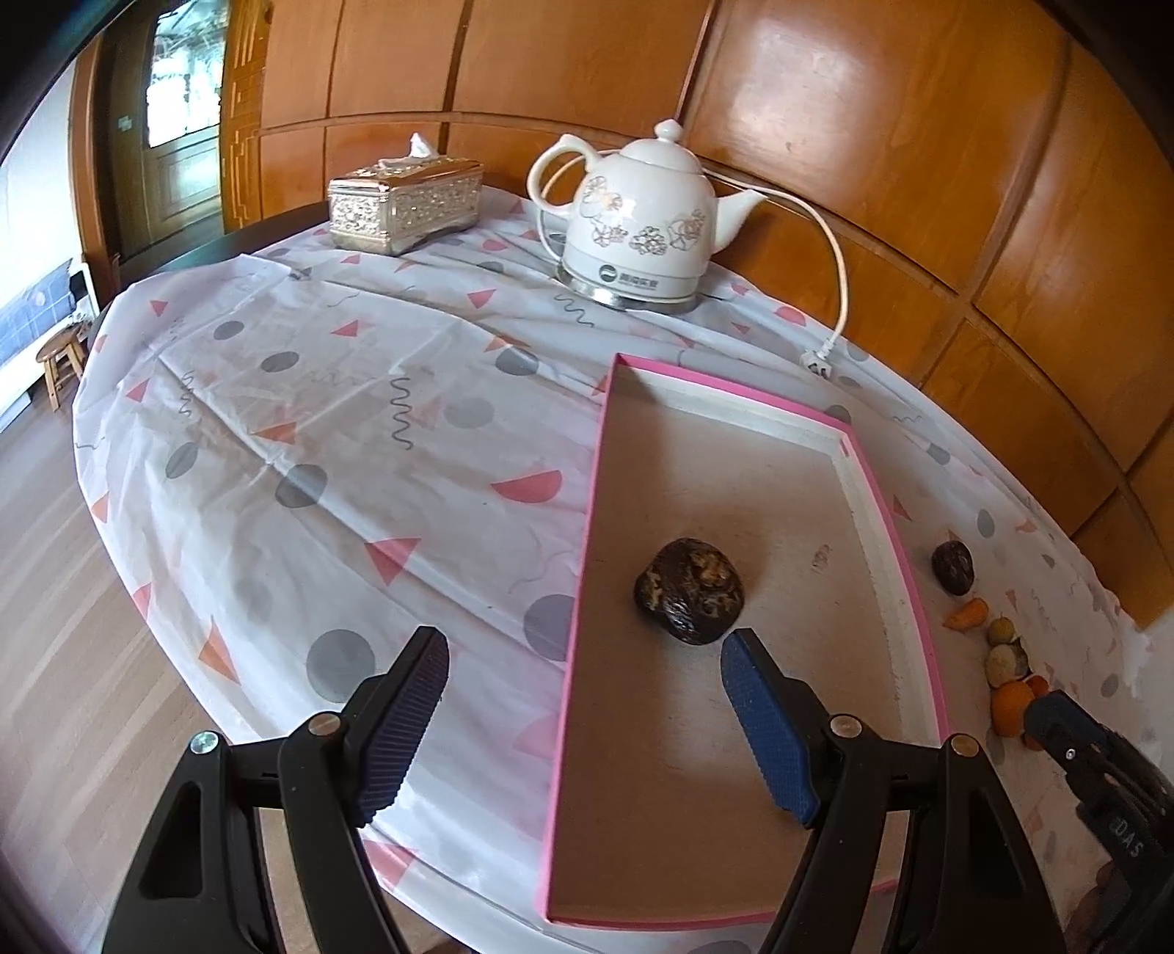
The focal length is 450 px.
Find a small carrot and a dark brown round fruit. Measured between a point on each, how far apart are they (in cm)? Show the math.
Small carrot: at (963, 617), depth ~ 23.3 cm
Dark brown round fruit: at (690, 588), depth ~ 17.9 cm
Difference across the image ~ 23.5 cm
Depth difference = 23.3 - 17.9 = 5.4 cm
Distance = sqrt(difference across the image**2 + depth difference**2) = sqrt(23.5**2 + 5.4**2) = 24.1 cm
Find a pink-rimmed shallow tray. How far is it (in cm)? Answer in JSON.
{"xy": [666, 833], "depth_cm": 13.5}
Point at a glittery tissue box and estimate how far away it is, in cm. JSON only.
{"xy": [393, 203], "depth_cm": 36.9}
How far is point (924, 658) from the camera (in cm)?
17.8
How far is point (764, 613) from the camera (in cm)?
20.8
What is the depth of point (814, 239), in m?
0.395
